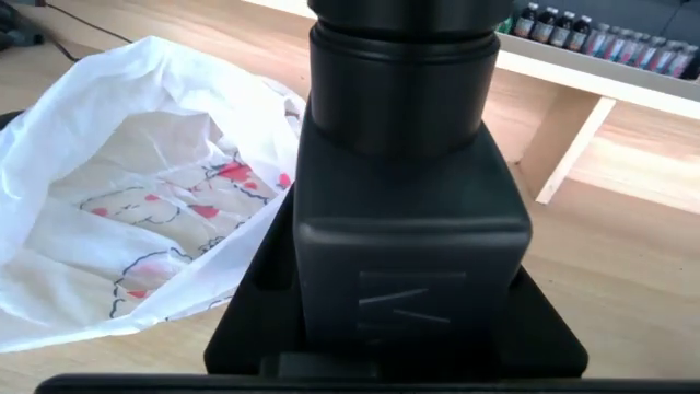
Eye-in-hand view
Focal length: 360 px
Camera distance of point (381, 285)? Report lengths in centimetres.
About 6.0 centimetres
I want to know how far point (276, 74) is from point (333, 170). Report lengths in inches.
About 22.5 inches
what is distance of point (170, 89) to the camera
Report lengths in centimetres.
About 42.3 centimetres
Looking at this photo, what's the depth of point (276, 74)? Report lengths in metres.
About 0.588 metres
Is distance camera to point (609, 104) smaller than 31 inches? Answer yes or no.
Yes
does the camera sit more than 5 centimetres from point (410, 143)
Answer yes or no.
Yes
